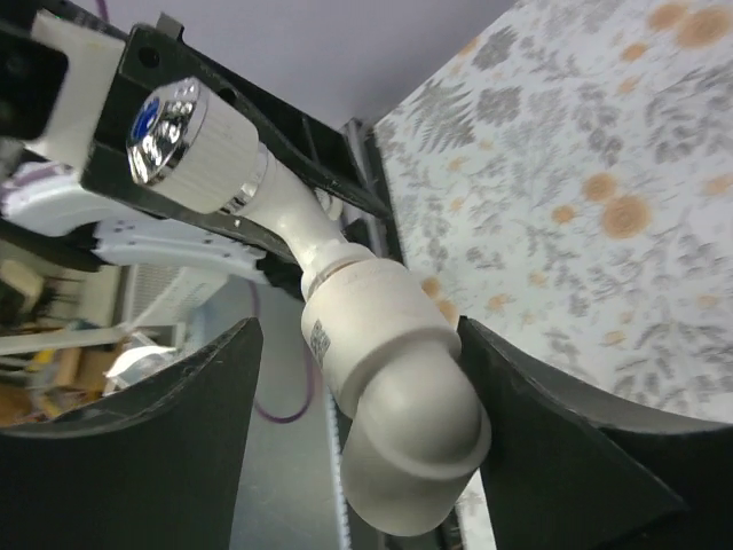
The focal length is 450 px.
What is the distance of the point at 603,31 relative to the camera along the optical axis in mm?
462

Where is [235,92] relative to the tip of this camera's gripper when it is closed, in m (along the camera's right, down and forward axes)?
(-0.050, -0.092, 0.032)

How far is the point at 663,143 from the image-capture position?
384mm

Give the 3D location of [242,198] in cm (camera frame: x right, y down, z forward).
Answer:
(-4.1, -2.6, 15.2)

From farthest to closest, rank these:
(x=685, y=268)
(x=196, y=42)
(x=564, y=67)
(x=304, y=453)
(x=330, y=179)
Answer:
1. (x=196, y=42)
2. (x=304, y=453)
3. (x=564, y=67)
4. (x=685, y=268)
5. (x=330, y=179)

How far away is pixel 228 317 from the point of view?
82.9 centimetres

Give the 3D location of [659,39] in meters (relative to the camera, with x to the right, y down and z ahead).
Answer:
(0.276, -0.222, 0.416)

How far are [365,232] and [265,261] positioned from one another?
0.586ft

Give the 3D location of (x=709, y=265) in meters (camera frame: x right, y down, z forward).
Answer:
(0.259, -0.008, 0.333)

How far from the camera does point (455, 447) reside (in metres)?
0.104

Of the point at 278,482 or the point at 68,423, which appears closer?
the point at 68,423

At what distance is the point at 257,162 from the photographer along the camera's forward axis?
0.493 ft

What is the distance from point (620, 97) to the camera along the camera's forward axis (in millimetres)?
425

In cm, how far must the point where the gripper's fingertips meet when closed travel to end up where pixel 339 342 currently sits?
3.0

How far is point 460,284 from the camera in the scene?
0.488m

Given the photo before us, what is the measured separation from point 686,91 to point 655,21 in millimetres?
93

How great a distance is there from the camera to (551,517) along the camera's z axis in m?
0.078

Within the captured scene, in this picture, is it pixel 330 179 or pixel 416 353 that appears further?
pixel 330 179

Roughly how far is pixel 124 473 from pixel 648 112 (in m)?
0.479

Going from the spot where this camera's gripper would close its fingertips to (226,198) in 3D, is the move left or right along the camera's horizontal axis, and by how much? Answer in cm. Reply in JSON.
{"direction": "left", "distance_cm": 4.4}

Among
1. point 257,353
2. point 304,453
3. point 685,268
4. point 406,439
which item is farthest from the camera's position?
point 304,453

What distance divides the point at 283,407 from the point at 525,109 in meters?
0.494

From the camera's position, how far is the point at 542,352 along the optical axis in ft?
1.317

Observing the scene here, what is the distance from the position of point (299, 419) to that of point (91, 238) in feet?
1.099

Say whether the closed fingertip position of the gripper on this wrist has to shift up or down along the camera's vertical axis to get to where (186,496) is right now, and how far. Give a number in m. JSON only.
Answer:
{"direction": "down", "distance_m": 0.024}

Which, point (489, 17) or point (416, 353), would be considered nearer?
point (416, 353)

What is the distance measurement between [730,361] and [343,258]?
12.22 inches
